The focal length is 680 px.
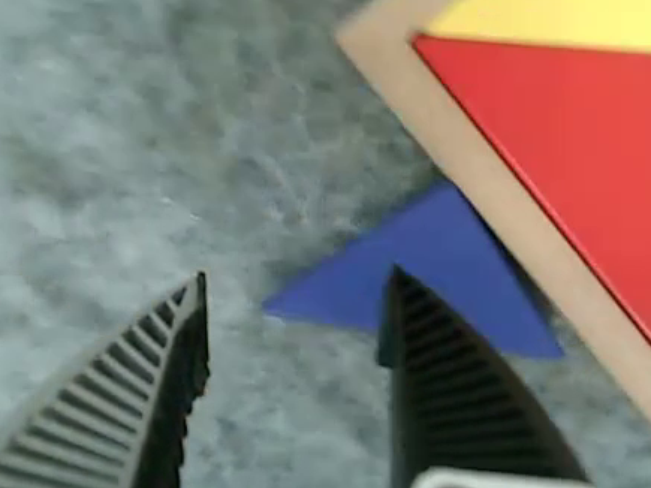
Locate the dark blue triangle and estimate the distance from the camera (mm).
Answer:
[464,249], 124 mm

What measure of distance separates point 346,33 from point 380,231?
0.035 metres

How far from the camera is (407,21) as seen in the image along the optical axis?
11.2 cm

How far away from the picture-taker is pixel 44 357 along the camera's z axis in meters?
0.137

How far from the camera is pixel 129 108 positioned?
4.73 inches

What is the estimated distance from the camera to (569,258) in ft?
0.411

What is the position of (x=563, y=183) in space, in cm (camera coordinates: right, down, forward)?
(4.2, -1.1, 12.3)

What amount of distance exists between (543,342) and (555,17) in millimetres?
58

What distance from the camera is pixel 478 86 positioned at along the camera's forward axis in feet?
0.381

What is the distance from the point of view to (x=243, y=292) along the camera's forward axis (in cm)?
13.4

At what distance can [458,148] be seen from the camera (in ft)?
0.389

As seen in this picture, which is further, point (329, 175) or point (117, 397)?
point (329, 175)

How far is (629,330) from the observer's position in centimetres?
13.2

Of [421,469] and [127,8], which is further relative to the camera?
[127,8]

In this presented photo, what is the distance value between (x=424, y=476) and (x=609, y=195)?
0.224ft

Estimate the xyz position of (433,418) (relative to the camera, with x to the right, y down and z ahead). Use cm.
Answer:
(1.4, 2.3, 9.2)

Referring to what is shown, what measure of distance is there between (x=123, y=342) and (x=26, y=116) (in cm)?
4.9
